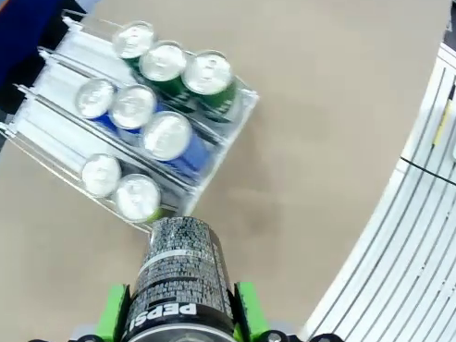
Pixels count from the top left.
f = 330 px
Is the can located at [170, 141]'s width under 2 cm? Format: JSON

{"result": false}

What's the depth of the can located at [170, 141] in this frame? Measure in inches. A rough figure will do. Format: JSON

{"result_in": 13}

